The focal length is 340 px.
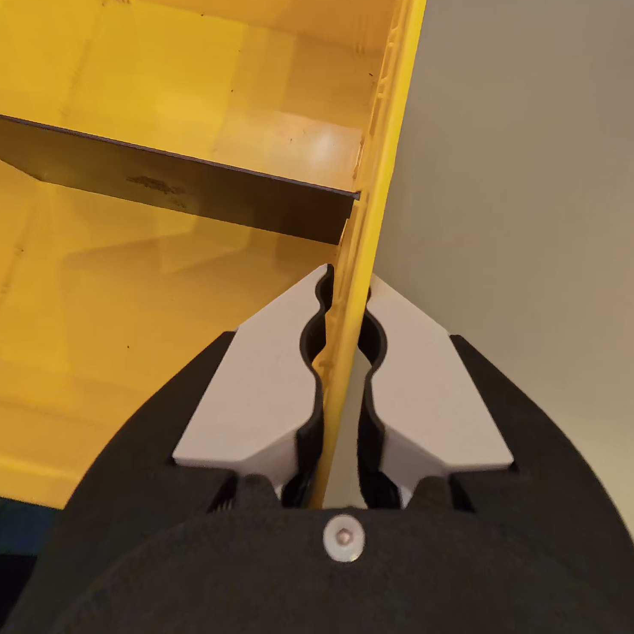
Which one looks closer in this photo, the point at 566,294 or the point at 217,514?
the point at 217,514

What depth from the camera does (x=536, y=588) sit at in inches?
1.75

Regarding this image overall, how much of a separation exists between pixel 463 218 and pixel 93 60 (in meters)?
0.250

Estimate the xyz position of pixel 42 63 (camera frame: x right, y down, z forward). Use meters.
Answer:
(-0.152, -0.143, 0.200)

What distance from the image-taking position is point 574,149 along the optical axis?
7.96 inches

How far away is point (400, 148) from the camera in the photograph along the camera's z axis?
209mm

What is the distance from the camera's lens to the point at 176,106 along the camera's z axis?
0.703 feet

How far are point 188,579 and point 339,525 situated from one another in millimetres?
21

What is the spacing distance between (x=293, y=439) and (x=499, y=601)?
40 millimetres

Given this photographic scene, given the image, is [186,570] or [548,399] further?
[548,399]

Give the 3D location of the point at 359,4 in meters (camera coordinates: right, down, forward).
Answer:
(0.026, -0.179, 0.187)

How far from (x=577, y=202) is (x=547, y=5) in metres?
0.138

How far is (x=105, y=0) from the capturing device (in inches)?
8.78

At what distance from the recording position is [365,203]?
0.120 metres

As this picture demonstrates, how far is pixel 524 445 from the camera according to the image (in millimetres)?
65

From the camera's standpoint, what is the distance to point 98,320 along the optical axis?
0.208 meters

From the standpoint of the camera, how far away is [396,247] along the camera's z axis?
205 mm

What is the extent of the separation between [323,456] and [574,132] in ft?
0.815

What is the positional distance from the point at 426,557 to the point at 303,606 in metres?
0.017

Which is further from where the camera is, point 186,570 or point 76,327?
point 76,327

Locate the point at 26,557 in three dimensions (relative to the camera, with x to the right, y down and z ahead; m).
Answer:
(-0.201, 0.167, 0.267)
